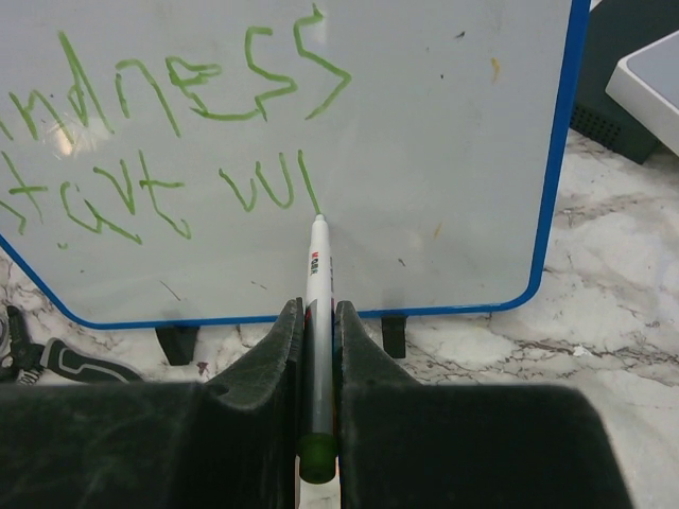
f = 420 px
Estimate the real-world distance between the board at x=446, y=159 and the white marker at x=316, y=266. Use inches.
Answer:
Best guess: 2.8 inches.
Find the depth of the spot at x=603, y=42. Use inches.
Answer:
That's 11.6 inches.
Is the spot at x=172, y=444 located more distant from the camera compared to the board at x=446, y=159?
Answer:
No.
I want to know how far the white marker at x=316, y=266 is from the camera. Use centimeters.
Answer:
The depth is 16.1 centimeters.
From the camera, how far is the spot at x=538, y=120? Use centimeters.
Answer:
Estimated at 16.1 centimeters.
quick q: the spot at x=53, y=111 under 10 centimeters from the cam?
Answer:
No.
